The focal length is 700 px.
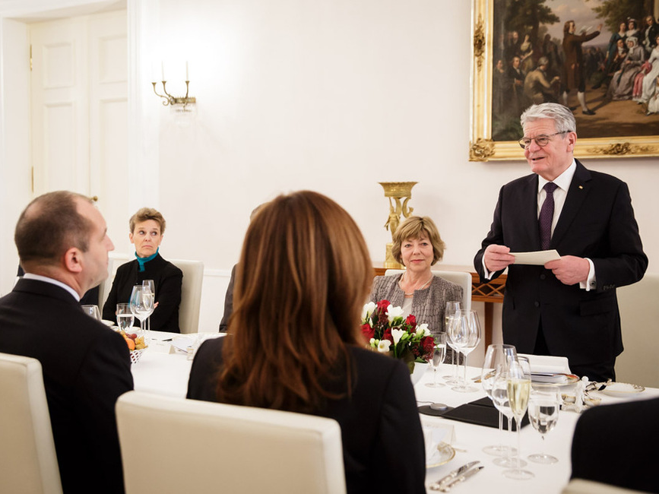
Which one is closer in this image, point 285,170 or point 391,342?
point 391,342

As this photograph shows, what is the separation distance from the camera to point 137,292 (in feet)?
9.91

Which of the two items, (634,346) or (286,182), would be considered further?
(286,182)

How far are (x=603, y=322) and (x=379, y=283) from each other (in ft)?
3.67

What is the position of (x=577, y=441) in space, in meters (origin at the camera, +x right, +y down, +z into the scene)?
(0.38, 0.30, 1.07)

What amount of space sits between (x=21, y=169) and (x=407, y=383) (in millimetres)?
6593

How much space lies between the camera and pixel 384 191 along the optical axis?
16.0 ft

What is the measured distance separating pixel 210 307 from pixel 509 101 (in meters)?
2.92

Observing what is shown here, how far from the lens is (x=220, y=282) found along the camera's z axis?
5846mm

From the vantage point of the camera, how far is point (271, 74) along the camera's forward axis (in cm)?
561

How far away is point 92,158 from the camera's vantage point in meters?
6.66

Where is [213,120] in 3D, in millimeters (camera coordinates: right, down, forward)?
(-968, -1060, 5869)

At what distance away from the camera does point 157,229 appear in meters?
4.22

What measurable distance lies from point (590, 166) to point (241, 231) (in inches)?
108

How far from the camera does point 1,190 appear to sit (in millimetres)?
6823

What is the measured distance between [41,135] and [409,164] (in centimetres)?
400

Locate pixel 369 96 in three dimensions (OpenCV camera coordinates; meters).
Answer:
(0.30, -1.13, 5.26)

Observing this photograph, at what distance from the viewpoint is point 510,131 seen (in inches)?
186

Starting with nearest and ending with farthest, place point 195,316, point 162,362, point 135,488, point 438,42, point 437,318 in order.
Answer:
point 135,488 → point 162,362 → point 437,318 → point 195,316 → point 438,42

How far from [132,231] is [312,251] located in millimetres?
3192

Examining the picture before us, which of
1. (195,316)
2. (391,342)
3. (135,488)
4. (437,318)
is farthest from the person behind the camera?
(195,316)

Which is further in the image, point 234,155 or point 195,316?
point 234,155

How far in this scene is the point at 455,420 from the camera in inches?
79.8
